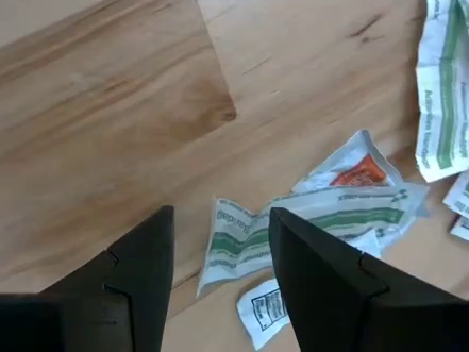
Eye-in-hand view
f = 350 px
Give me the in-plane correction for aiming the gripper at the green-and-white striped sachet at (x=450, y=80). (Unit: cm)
7.7 cm right, 4.3 cm up
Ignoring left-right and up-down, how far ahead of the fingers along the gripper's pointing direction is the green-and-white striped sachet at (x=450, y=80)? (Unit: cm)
2.0 cm
